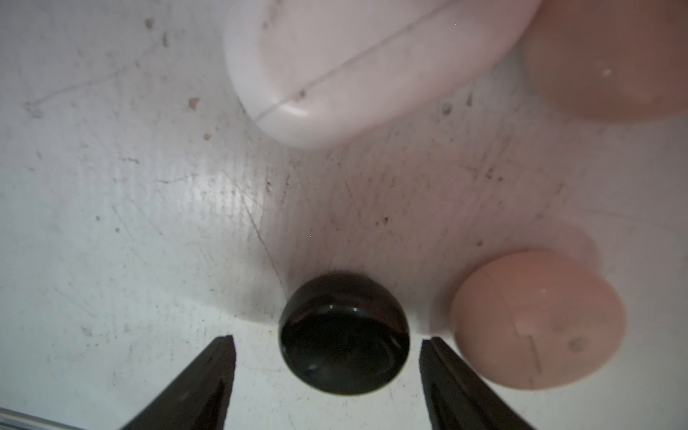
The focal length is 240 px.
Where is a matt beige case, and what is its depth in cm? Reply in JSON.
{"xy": [536, 320], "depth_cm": 7.4}
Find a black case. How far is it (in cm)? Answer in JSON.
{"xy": [344, 335], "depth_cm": 8.3}
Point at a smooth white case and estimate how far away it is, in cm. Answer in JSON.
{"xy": [364, 63], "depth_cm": 4.6}
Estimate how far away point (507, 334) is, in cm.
7.7
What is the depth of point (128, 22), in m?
0.067
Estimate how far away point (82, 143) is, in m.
0.082
